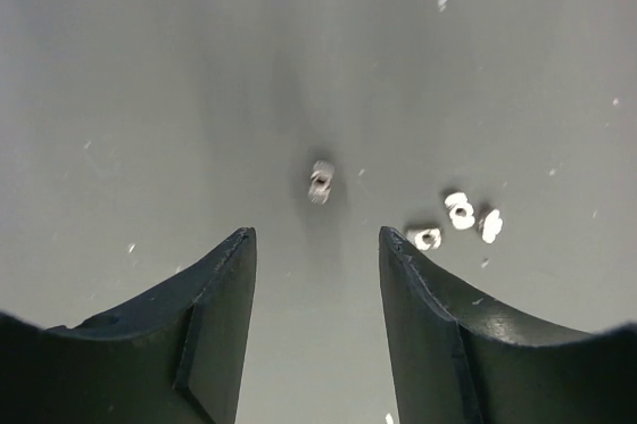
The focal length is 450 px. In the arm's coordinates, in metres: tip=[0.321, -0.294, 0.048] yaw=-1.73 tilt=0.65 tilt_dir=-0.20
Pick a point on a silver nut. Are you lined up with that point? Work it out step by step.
Silver nut: pixel (457, 204)
Where the gripper would land if lowered straight down: (314, 211)
Gap right in the picture ≈ 0.056 m
Gap up in the picture ≈ 0.003 m
Picture right, in the arm's axes = (cos(yaw), sin(yaw)) = (cos(-1.73), sin(-1.73)) = (-0.159, -0.987)
Picture up, in the arm's axes = (-sin(yaw), cos(yaw)) = (0.987, -0.159)
Move = gap right × picture right + gap up × picture up = 0.056 × (-0.159, -0.987) + 0.003 × (0.987, -0.159) = (-0.006, -0.056) m
New position = tip + move = (0.321, -0.294) + (-0.006, -0.056) = (0.315, -0.350) m
Length of the move = √((-0.006)² + (-0.056)²) = 0.056 m
Lined up (within 0.02 m)? 0.056 ≥ 0.02, so no
